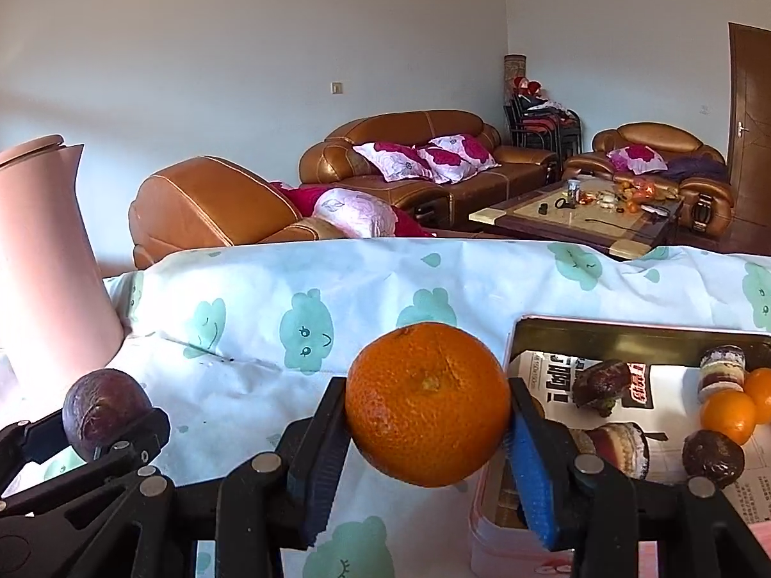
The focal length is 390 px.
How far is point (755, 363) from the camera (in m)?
0.206
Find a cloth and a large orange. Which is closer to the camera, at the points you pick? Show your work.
Cloth: pixel (228, 386), depth ≈ 25.4 cm
Large orange: pixel (428, 401), depth ≈ 9.5 cm
Compare the depths: 9.5 < 25.4
Closer: large orange
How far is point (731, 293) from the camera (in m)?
0.245
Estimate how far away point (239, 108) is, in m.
2.087
